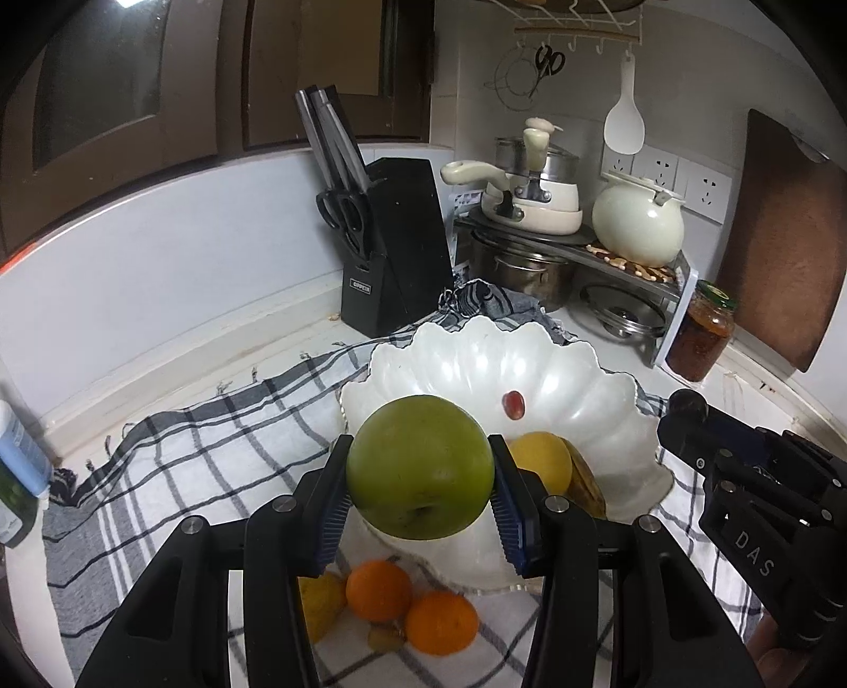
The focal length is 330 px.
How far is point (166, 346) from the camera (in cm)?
32.1
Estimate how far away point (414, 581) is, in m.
0.199
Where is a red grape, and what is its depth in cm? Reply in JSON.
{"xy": [514, 405], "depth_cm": 32.3}
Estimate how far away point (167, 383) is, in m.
0.326
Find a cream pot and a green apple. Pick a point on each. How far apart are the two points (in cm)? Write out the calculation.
Cream pot: at (638, 228), depth ≈ 36.0 cm
Green apple: at (419, 466), depth ≈ 8.5 cm
Difference across the image ≈ 38.0 cm
Depth difference = 36.0 - 8.5 = 27.5 cm
Distance = sqrt(difference across the image^2 + depth difference^2) = sqrt(38.0^2 + 27.5^2) = 46.9 cm
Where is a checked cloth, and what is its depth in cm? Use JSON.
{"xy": [186, 477], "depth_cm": 24.5}
